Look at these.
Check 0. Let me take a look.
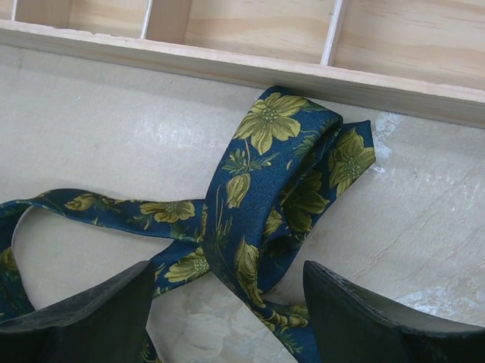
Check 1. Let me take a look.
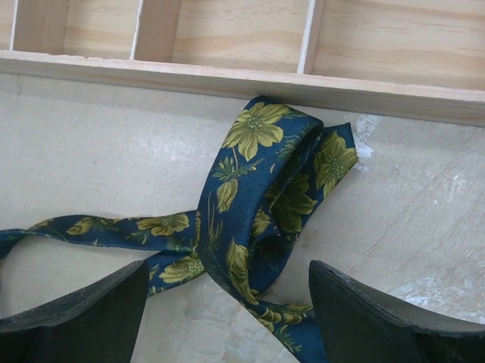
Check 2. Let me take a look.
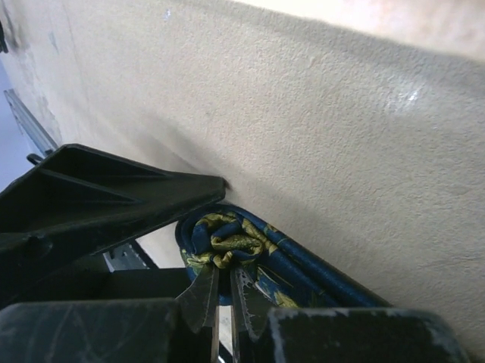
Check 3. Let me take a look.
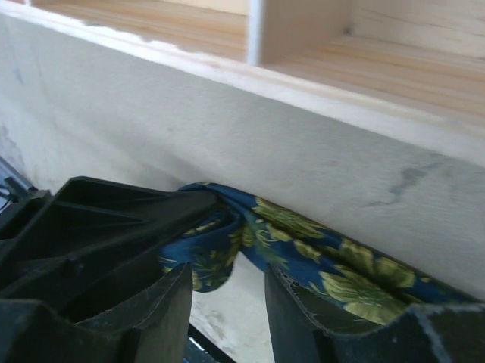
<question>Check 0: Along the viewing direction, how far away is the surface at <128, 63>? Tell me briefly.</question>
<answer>Looks like 25.1 centimetres.</answer>
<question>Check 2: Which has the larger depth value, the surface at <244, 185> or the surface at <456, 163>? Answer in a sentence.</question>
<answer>I'd go with the surface at <244, 185>.</answer>
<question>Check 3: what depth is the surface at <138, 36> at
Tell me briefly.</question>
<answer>Depth: 9.3 centimetres.</answer>
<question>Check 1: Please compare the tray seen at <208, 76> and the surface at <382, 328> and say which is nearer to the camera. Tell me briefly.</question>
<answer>Should be the surface at <382, 328>.</answer>
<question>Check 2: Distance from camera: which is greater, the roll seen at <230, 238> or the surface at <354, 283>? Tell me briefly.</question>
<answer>The roll seen at <230, 238>.</answer>
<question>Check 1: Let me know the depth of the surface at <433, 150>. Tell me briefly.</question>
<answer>Somewhere near 21.1 centimetres.</answer>
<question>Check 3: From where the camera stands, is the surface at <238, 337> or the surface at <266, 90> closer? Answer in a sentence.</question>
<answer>I'd say the surface at <266, 90>.</answer>
